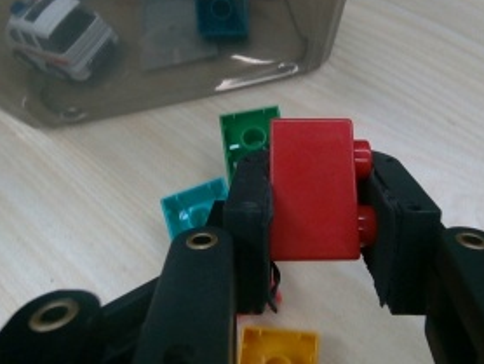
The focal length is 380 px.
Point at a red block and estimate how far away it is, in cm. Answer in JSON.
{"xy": [317, 155], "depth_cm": 9.1}
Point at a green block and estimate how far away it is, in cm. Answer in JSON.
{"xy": [246, 124], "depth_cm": 20.1}
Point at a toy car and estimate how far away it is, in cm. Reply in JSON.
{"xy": [61, 39], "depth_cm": 20.9}
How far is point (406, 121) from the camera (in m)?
0.23
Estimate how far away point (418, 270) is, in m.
0.07
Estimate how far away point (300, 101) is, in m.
0.23
